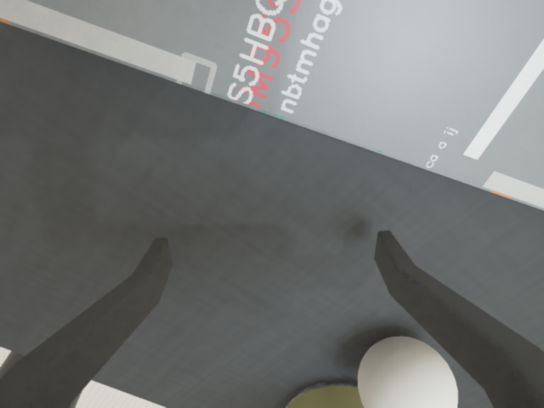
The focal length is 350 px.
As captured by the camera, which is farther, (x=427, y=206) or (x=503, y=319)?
(x=503, y=319)

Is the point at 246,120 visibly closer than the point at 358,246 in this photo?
Yes

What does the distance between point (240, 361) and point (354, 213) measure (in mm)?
95

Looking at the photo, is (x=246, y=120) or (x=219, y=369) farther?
(x=219, y=369)

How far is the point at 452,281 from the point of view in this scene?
14.7 centimetres

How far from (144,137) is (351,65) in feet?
0.213

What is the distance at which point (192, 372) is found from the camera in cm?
17.3

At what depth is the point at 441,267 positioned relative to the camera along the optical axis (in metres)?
0.143

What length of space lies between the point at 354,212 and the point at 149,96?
7.7 centimetres

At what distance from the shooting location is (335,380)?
0.182 meters

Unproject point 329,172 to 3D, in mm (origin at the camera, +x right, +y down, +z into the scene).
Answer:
(19, -11, 118)

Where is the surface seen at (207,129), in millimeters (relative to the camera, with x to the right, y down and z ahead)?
(-20, -23, 108)

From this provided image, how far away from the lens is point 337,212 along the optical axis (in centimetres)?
12.7

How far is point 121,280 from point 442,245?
0.126 meters

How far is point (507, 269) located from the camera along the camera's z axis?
0.476ft

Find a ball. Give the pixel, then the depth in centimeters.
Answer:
(405, 376), 13.6 centimeters

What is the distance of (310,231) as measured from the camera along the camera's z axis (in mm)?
130

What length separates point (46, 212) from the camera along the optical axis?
0.121 meters
